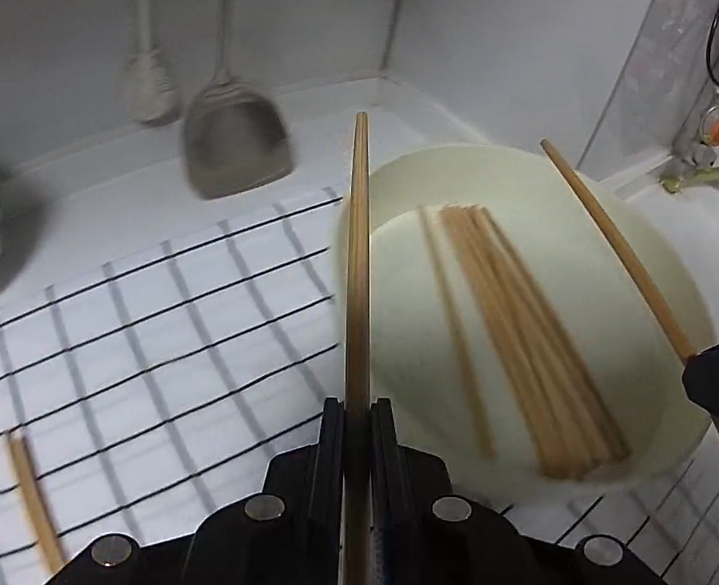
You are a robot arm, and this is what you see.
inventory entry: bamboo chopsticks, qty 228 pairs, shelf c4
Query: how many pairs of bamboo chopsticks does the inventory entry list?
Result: it lists 228 pairs.
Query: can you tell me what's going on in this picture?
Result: a black gripper is holding a wooden chopstick over a checked cloth, beside a pale round bowl with more chopsticks in it, and there are utensils by the wall behind.
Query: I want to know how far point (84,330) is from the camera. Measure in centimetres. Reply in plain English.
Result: Point (84,330) sits about 29.8 cm away.
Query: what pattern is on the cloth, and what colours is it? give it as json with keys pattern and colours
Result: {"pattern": "checked", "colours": ["white", "black", "grey"]}
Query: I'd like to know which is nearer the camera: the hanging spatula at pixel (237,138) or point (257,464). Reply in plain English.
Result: Point (257,464), by the look of it.
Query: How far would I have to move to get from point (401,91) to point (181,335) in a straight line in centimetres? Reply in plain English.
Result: My estimate is 37.1 cm.
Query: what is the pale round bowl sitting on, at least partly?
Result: it's sitting partly on the checked cloth.
